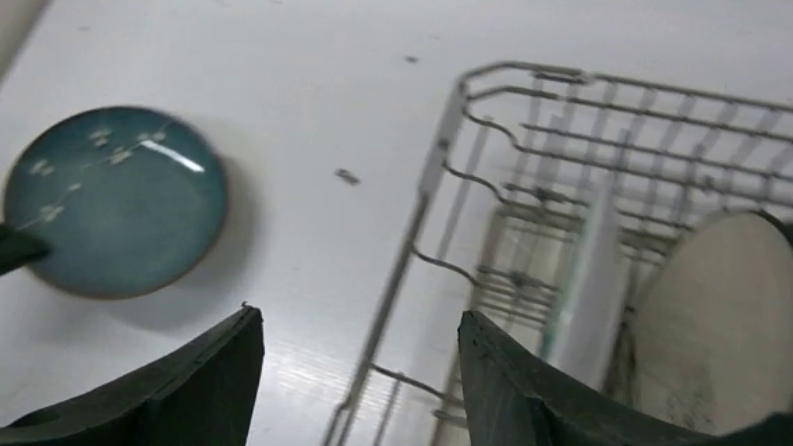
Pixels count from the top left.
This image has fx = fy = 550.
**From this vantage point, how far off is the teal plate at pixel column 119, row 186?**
About 559 mm

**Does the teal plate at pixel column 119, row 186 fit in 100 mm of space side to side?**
No

